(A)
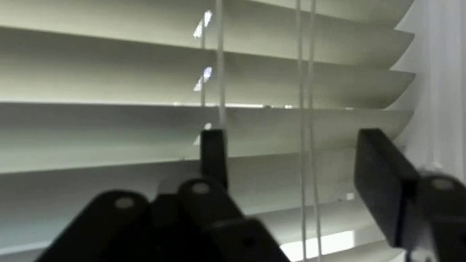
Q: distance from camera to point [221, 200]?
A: ~12.2 centimeters
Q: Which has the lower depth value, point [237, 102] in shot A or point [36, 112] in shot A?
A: Point [36, 112] in shot A
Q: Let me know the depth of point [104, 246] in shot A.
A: ~10.2 centimeters
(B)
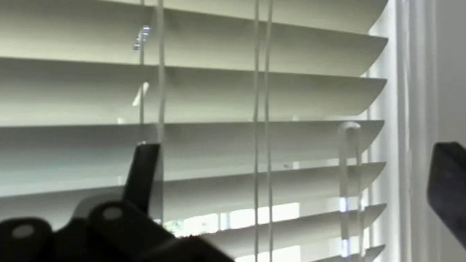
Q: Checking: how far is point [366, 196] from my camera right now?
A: ~26.3 centimeters
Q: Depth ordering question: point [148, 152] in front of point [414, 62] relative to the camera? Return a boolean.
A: True
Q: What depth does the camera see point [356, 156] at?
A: ~25.5 centimeters
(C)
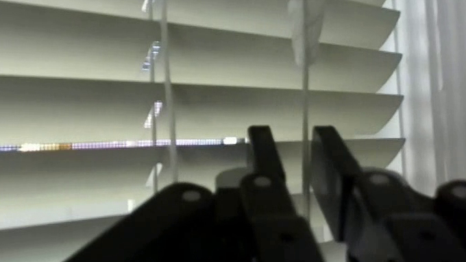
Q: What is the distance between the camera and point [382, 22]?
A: ~24.2 centimeters
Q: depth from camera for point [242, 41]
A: ~19.2 centimeters
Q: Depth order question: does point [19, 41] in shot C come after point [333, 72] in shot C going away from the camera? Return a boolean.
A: False
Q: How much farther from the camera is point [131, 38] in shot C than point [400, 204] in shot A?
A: 3.6 centimeters
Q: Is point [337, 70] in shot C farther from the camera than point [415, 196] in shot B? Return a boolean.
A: False
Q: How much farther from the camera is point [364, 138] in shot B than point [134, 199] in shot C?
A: 8.6 centimeters
